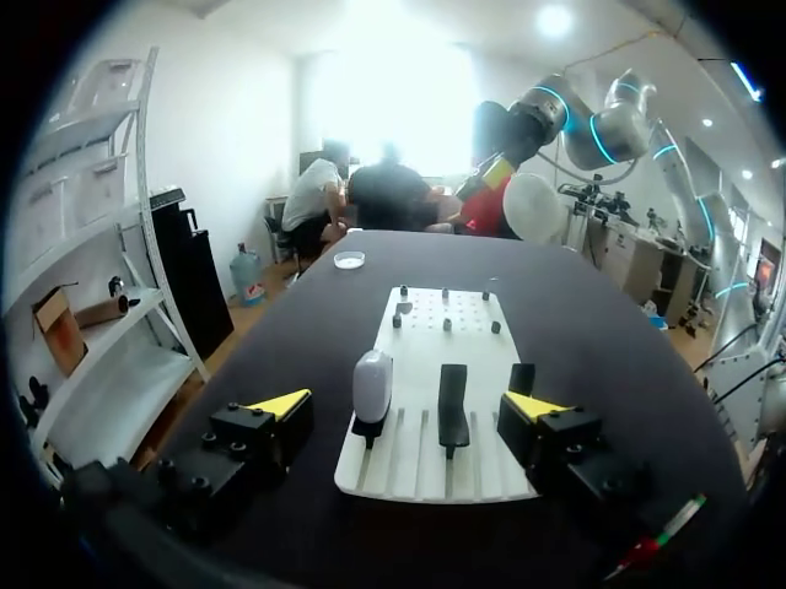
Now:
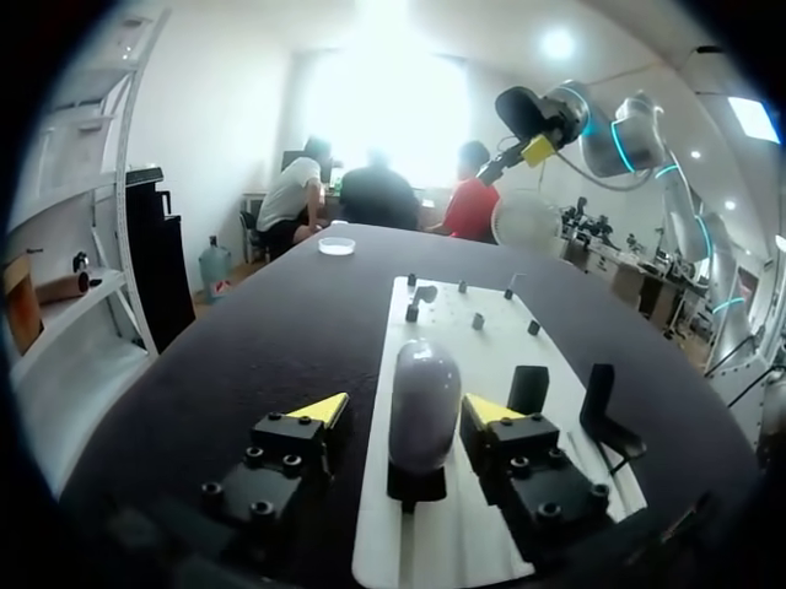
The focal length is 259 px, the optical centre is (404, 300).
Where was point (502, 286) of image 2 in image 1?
[482, 288]
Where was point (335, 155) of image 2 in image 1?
[353, 152]
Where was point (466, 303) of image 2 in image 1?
[445, 307]
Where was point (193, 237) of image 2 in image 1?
[222, 247]
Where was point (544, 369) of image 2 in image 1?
[464, 368]
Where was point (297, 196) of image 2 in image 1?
[317, 198]
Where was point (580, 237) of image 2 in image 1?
[597, 214]
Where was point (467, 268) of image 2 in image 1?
[460, 269]
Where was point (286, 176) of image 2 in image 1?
[304, 180]
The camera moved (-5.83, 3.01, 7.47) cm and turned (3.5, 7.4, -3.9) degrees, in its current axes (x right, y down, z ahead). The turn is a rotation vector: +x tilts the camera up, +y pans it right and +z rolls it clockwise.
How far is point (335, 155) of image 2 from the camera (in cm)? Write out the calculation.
Match in image 1: (353, 152)
Lens distortion: too large to triangulate
Depth ≈ 242.0 cm
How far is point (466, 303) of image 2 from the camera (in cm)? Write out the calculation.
Match in image 1: (445, 307)
Lens distortion: small
Without the rotation = (445, 307) rotated by (-3.5, -7.4, 3.9) degrees = (410, 324)
Disparity in x = 410 - 466 = -56 px
Pixels from centre = 410 - 404 = 6 px
Depth = (focal length * move right - pixels from centre * move ahead) / disparity = (259 * (-5.83) - 6 * 7.47) / (-56) = (-1509.97 - 44.82) / (-56) = -1554.79 / (-56) = 27.8 cm
